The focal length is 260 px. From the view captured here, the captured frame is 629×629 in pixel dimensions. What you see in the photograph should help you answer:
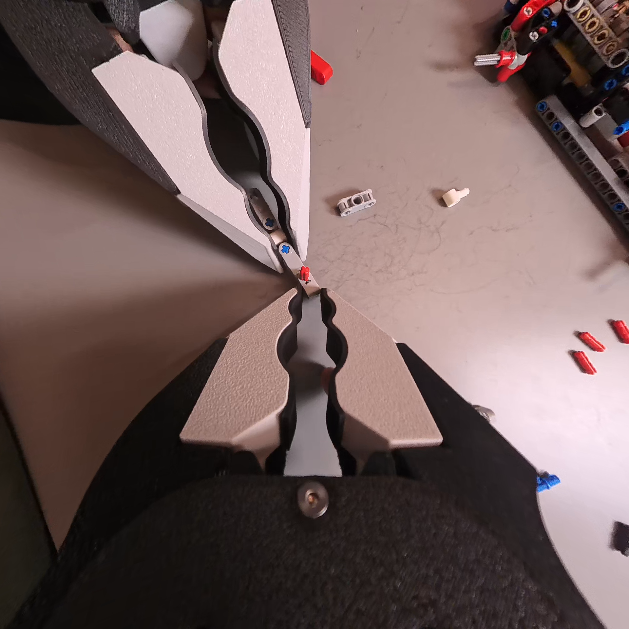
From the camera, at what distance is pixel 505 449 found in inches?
2.43

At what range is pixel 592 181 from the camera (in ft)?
0.557

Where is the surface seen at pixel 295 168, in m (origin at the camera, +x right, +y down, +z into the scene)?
(-0.009, -0.066, 0.119)

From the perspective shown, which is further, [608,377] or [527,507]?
[608,377]

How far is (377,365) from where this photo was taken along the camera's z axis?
0.278ft

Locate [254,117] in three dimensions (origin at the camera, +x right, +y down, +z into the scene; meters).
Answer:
(-0.024, -0.078, 0.105)

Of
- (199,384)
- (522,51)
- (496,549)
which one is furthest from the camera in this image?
(522,51)

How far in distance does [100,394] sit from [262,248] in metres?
0.121

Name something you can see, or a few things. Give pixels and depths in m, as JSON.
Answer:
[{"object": "partly built model", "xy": [578, 78], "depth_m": 0.165}]

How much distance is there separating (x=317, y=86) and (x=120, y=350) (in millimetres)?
202

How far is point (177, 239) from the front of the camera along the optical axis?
15.6 centimetres

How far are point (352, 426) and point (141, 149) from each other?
0.120 metres

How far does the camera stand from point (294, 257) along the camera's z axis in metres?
0.145

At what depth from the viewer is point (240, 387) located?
0.077 m

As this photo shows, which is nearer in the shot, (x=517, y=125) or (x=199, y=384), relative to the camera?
(x=199, y=384)

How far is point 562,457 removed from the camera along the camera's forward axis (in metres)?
0.158

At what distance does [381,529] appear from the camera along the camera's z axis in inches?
1.80

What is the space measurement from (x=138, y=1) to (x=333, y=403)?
5.49 inches
